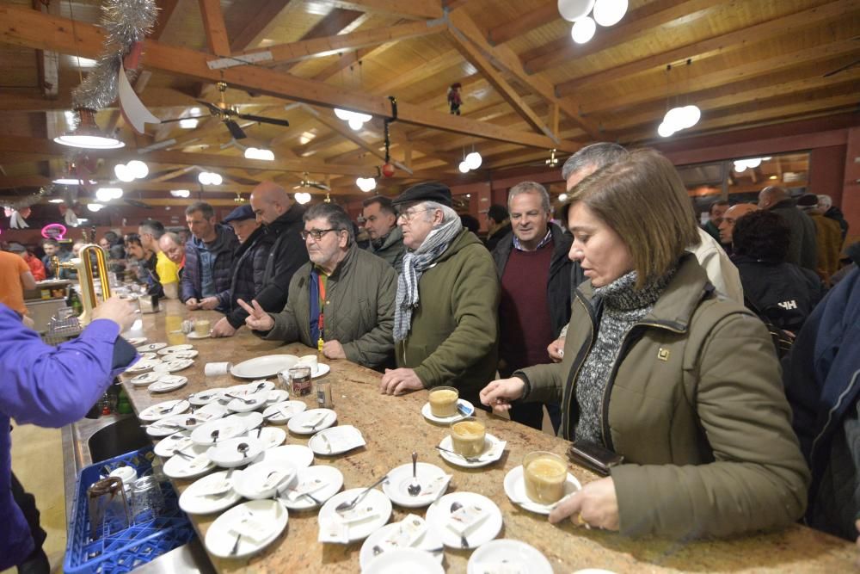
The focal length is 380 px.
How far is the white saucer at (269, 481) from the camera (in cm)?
106.2
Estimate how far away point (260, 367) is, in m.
2.05
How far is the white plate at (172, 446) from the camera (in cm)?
131.8
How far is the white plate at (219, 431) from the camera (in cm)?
133.1
